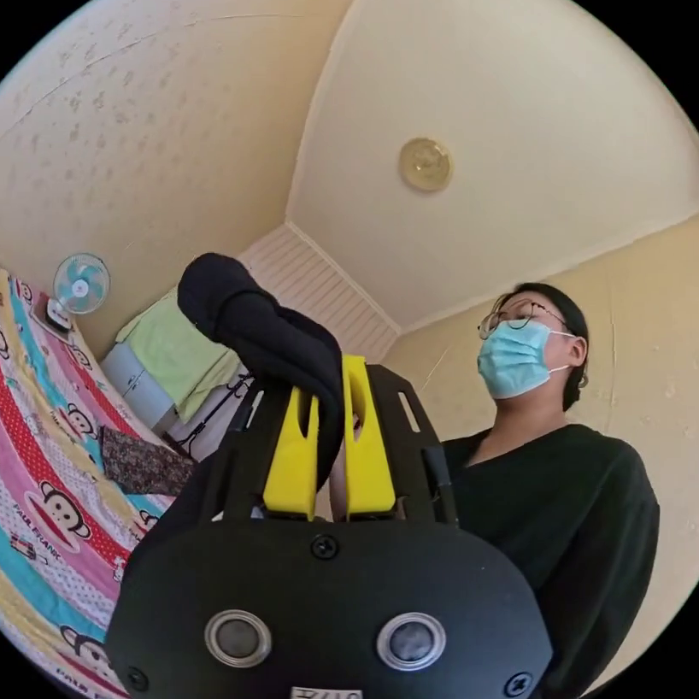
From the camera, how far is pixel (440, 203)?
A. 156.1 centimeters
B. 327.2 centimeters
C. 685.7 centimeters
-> A
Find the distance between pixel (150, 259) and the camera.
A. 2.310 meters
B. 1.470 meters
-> B
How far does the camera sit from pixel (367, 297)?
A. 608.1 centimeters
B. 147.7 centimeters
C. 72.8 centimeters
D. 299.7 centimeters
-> D
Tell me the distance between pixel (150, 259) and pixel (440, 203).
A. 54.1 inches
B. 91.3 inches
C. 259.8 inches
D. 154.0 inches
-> B
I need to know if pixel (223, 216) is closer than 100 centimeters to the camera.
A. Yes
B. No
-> B
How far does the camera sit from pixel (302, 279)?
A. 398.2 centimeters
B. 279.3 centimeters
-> B
